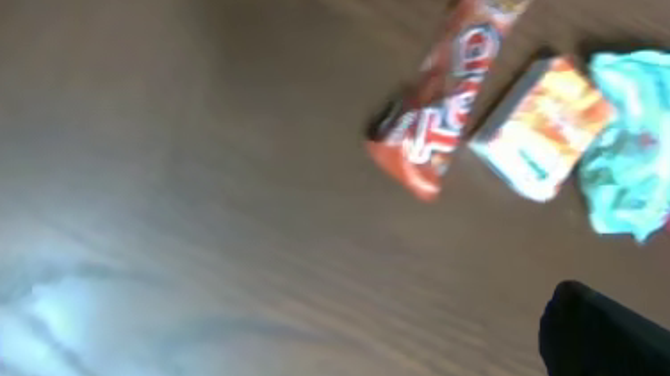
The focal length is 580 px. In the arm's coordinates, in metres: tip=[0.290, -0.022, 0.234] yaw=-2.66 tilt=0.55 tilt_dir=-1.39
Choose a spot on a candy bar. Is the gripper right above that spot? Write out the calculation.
Candy bar: pixel (460, 54)
Spot straight below the gripper: (185, 194)
Gap right in the image ≈ 0.158 m
Gap up in the image ≈ 0.083 m
Image right, in the arm's axes = (cos(yaw), sin(yaw)) = (cos(-2.66), sin(-2.66)) = (-0.886, -0.463)
Image up, in the arm's axes = (-sin(yaw), cos(yaw)) = (0.463, -0.886)
Move = gap right * image right + gap up * image up = 0.158 * (-0.886, -0.463) + 0.083 * (0.463, -0.886) = (-0.102, -0.147) m
Goal = tip + move = (0.290, -0.022) + (-0.102, -0.147) = (0.188, -0.169) m
Length of the move = sqrt((-0.102)^2 + (-0.147)^2) = 0.179 m
Lined up (within 0.02 m)? 0.179 >= 0.02, so no
